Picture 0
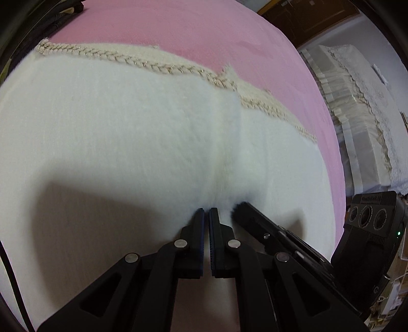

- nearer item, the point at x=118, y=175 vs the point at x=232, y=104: the point at x=118, y=175
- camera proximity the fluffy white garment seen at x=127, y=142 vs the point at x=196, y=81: the fluffy white garment seen at x=127, y=142
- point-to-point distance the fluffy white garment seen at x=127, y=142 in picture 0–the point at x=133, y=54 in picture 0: 4.2 in
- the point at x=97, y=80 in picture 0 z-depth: 3.9 in
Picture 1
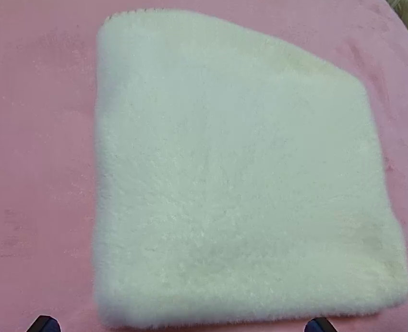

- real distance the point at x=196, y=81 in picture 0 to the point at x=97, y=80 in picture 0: 4.1 in
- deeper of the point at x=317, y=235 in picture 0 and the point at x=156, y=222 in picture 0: the point at x=317, y=235 in picture 0
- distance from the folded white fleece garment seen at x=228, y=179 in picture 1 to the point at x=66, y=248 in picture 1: 6.2 in
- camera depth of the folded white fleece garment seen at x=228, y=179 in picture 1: 10.6 in
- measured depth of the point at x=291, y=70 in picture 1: 13.8 in
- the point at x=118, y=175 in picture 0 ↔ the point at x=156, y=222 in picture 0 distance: 1.7 in
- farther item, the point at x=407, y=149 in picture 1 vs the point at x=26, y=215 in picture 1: the point at x=407, y=149 in picture 1
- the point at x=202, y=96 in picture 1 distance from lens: 12.1 in
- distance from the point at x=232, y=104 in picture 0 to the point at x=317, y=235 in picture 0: 11.0 in
